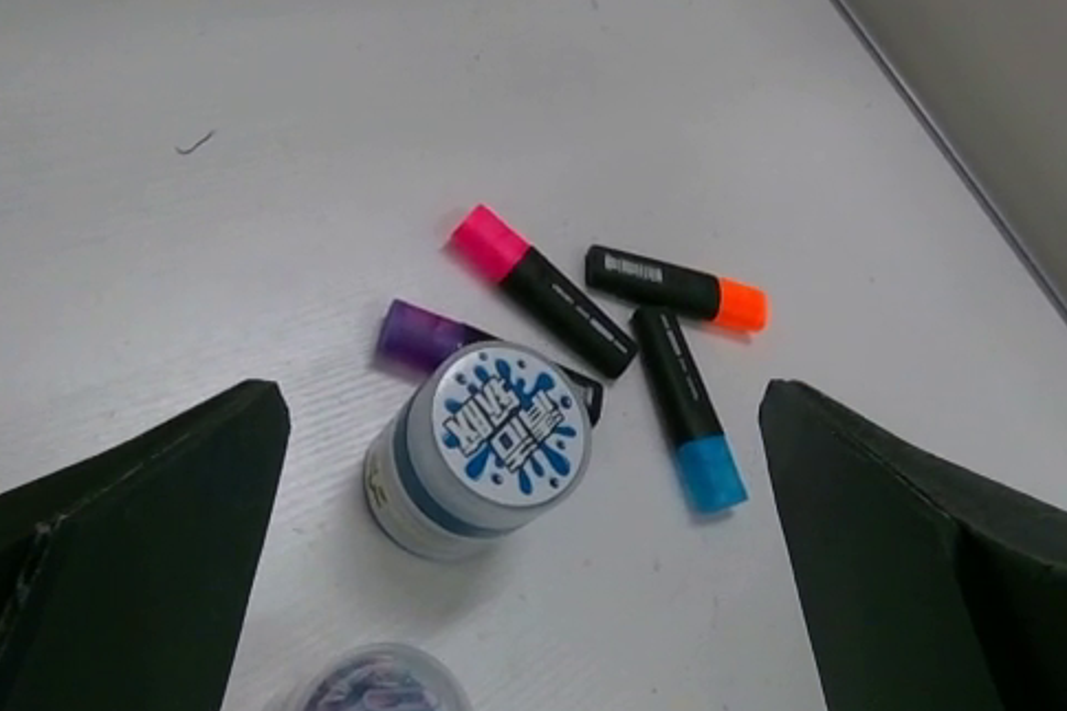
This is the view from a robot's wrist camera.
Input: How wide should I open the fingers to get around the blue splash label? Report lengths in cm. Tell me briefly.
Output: It's about 5.8 centimetres across.
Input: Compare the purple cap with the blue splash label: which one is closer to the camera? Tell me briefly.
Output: That's the blue splash label.
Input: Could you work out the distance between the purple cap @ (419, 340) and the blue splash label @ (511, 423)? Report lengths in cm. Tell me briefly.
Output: Around 7.9 centimetres, point to point.
